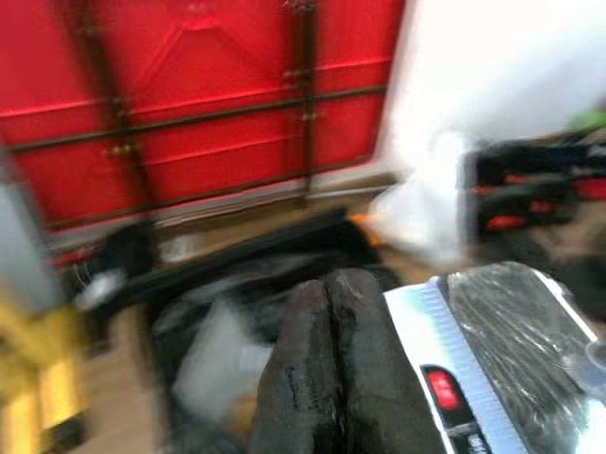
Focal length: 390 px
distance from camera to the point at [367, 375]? Estimated at 6.5 centimetres.
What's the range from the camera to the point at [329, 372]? I'd estimate 6.8 centimetres.
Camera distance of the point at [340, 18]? I'd say 77.4 centimetres.
